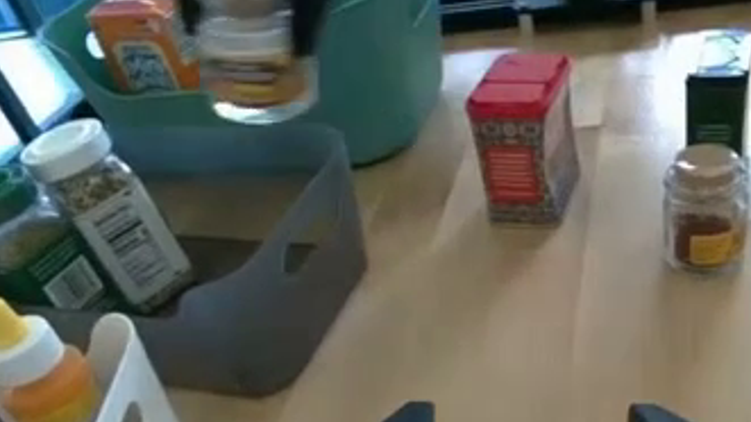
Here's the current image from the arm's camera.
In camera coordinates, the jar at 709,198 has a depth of 353 millimeters.
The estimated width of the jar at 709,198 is 39 millimeters.
